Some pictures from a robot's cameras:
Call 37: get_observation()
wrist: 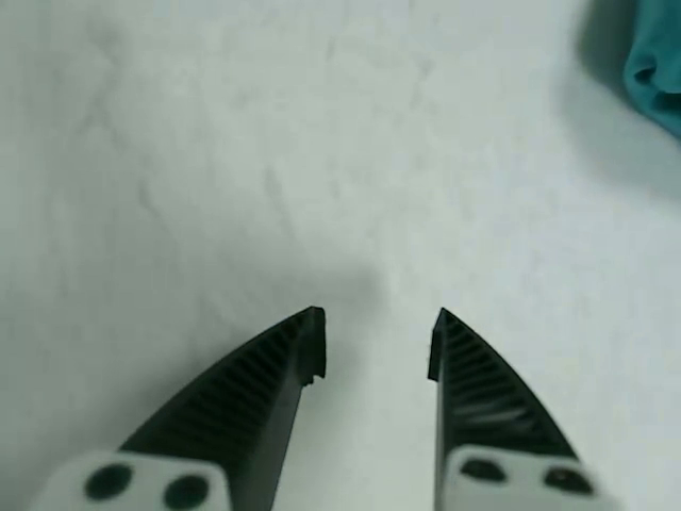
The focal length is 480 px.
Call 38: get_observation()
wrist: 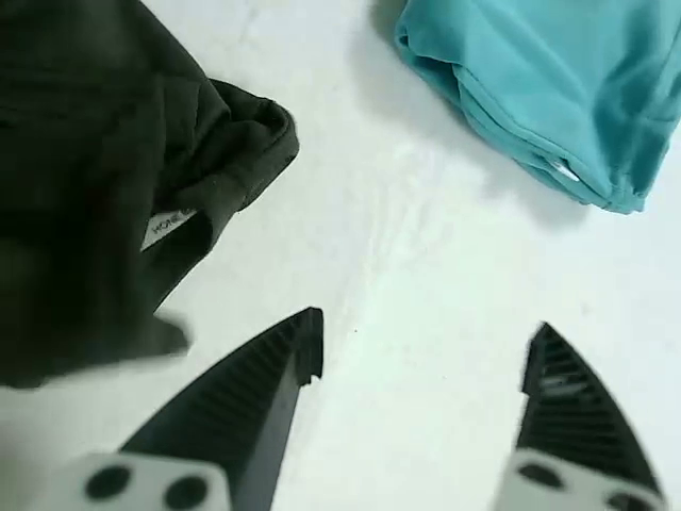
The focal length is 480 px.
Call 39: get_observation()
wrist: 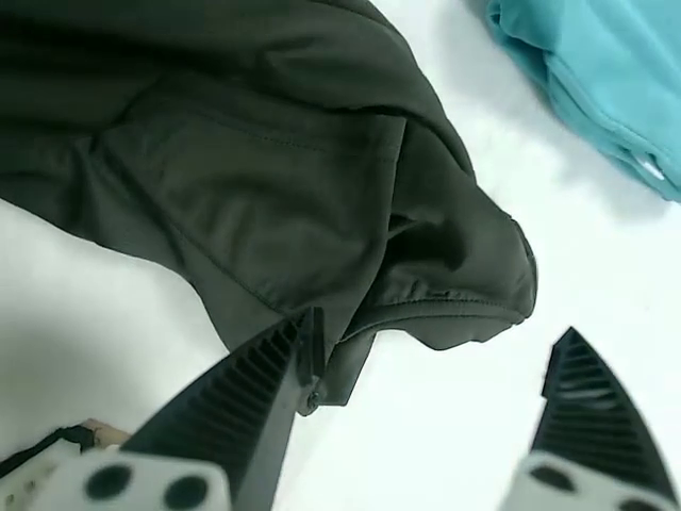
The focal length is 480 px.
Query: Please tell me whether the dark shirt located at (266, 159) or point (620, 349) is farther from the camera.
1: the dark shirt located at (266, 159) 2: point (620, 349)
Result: 2: point (620, 349)
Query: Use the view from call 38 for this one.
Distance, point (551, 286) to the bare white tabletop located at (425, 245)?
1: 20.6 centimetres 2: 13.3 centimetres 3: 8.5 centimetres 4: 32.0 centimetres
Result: 3: 8.5 centimetres
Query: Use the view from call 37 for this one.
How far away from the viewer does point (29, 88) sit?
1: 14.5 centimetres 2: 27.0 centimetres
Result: 1: 14.5 centimetres
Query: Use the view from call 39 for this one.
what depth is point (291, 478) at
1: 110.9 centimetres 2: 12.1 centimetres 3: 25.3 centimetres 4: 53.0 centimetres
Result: 3: 25.3 centimetres
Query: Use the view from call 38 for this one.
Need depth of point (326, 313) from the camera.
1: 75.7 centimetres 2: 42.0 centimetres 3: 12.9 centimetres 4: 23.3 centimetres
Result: 4: 23.3 centimetres
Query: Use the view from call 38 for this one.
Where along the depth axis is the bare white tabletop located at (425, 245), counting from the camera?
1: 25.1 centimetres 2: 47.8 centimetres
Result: 1: 25.1 centimetres
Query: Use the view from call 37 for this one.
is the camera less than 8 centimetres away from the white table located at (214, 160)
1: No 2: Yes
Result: 1: No
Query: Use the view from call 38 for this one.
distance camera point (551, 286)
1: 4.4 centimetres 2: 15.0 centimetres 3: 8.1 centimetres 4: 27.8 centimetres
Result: 4: 27.8 centimetres
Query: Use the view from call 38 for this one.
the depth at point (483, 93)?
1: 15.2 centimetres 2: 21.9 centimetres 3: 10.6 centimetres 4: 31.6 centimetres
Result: 2: 21.9 centimetres
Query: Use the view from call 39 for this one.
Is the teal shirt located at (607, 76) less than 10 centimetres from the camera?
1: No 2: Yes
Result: 1: No
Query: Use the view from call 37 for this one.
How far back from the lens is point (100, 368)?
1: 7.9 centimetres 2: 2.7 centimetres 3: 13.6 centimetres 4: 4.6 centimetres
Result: 3: 13.6 centimetres
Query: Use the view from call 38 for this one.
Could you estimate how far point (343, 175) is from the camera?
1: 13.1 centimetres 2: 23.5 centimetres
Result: 2: 23.5 centimetres
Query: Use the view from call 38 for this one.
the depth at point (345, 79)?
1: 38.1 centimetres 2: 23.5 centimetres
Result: 2: 23.5 centimetres
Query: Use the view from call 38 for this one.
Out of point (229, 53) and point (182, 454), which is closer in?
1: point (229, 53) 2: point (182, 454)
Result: 2: point (182, 454)
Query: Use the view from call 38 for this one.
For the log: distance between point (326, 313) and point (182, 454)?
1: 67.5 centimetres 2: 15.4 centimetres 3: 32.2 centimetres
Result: 2: 15.4 centimetres
